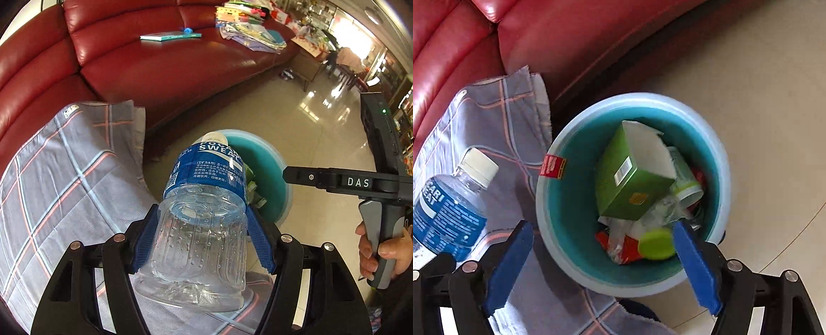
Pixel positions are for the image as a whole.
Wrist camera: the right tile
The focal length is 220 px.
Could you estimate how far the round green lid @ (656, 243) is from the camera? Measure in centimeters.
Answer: 28.3
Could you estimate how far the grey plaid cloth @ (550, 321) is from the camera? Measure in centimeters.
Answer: 19.4
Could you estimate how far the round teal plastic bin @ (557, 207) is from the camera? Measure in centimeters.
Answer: 28.8
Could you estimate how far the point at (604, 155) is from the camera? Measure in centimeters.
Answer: 31.9
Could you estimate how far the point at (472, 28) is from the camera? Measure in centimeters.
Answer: 60.5
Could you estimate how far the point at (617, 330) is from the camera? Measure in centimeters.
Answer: 27.1
